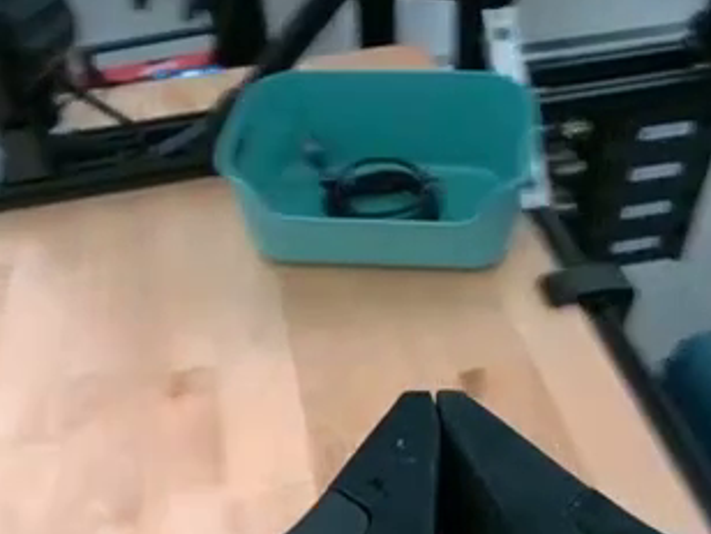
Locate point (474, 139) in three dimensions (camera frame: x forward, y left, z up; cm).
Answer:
(56.1, -8.8, 9.4)

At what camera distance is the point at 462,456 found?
8.3cm

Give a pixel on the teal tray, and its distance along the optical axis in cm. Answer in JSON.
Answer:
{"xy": [483, 227], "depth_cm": 47.1}

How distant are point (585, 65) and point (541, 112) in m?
0.072

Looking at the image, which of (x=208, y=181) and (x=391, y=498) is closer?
(x=391, y=498)

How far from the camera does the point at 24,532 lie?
1.253 ft

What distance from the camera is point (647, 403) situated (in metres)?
0.420

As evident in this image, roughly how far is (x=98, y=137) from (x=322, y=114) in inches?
7.63

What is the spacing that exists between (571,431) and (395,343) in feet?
0.387

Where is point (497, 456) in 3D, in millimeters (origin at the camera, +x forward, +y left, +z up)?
(81, -16, -21)

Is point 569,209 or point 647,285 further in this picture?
point 647,285

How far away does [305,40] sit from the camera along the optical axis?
21.95 inches

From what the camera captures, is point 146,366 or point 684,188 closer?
point 146,366

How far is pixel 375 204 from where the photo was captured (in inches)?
21.89

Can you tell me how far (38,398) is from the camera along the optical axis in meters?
0.449

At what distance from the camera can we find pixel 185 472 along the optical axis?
0.404 metres

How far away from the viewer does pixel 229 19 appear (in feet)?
2.812

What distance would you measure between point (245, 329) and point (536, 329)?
7.27 inches
